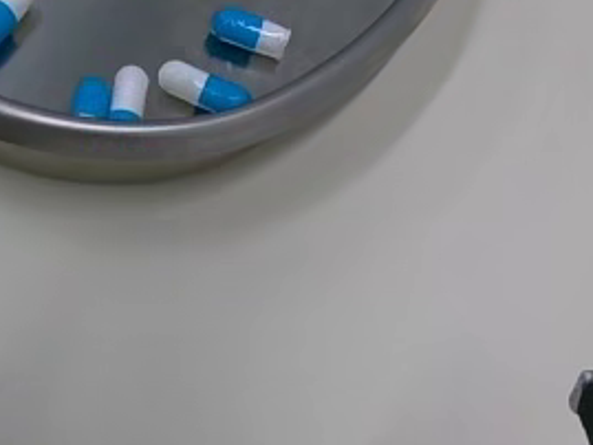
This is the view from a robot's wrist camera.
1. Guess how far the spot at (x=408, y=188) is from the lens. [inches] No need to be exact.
8 in
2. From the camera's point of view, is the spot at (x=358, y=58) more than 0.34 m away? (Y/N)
N
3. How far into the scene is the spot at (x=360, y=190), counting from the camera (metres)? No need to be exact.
0.19 m
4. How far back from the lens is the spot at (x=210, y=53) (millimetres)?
202 mm
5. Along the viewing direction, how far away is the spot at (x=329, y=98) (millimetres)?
180 mm
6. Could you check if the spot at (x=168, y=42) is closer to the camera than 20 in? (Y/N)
Y
